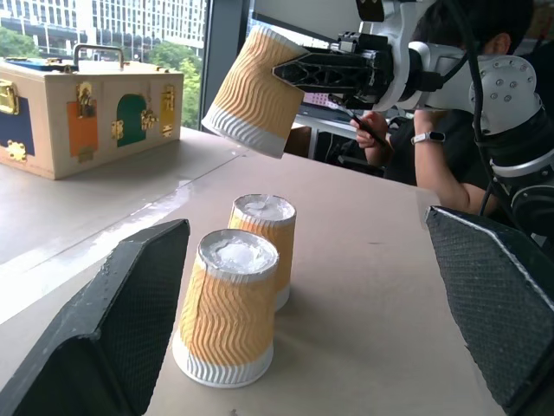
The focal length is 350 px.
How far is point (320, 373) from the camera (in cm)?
24.6
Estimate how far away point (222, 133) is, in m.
0.283
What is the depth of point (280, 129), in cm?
28.4
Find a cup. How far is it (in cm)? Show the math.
Pixel: (223, 337)
Endpoints: (212, 386), (253, 234)
Span in pixels = √((253 - 212)² + (386 - 234)²) = 157 px
Real span ≈ 10.2 cm
Distance from the camera = focal length · real span / span in pixels = 350 · 10.2 / 157 = 22.7 cm
